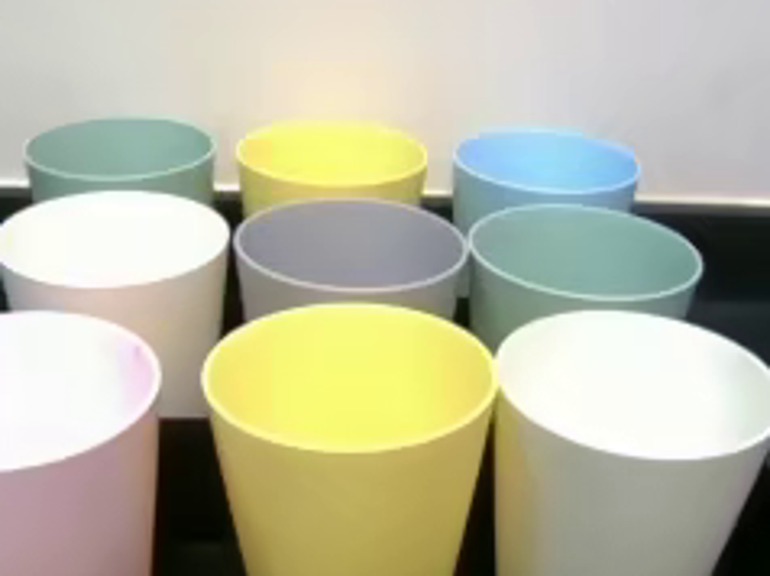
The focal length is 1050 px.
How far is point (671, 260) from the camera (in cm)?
35.5
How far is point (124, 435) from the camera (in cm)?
25.5
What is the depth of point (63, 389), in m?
0.297
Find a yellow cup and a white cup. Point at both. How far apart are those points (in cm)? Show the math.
Yellow cup: pixel (351, 454), depth ≈ 24.6 cm
White cup: pixel (635, 461), depth ≈ 25.1 cm
Difference across the image ≈ 6.8 cm
Depth difference = 25.1 - 24.6 = 0.5 cm
Distance = sqrt(difference across the image^2 + depth difference^2) = sqrt(6.8^2 + 0.5^2) = 6.8 cm
